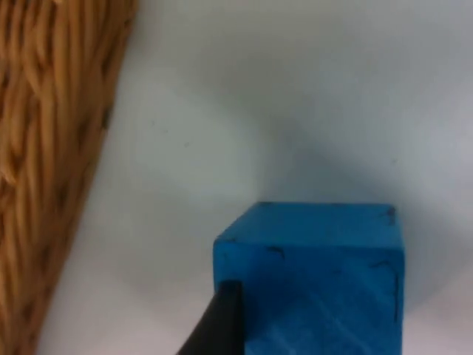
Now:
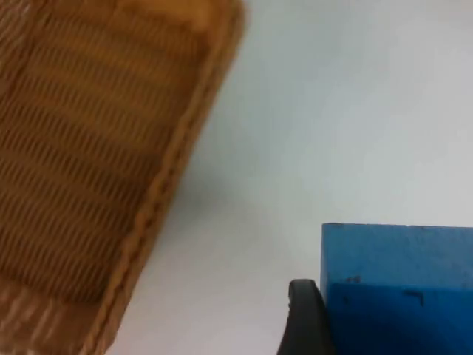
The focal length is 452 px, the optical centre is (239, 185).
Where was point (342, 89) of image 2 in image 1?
[413, 40]
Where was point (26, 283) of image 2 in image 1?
out of view
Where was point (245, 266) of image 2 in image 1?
out of view
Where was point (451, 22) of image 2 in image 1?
out of view
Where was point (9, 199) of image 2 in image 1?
out of view
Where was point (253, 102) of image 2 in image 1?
[209, 83]
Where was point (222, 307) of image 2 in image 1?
out of view
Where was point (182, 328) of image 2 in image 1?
out of view
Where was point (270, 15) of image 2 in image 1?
out of view
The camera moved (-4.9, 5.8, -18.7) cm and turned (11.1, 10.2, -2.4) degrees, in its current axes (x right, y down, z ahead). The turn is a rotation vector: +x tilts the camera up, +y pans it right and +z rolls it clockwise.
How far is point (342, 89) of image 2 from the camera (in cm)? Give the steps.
Match in image 1: (413, 40)
Lens distortion: small
Corrected for the turn = (413, 40) rotated by (-11.1, -10.2, 2.4) degrees = (324, 142)
Shift in y = 142 - 89 = 53 px
Pixels from centre = 142 - 185 = -43 px
Depth = (focal length * move down - pixels from centre * move ahead) / shift = (452 * 5.8 - (-43) * (-18.7)) / 53 = (2621.6 - 804.1) / 53 = 1817.5 / 53 = 34.3 cm
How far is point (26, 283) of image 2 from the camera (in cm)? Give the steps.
Match in image 1: out of view, so can't triangulate
Estimated depth: about 34.6 cm
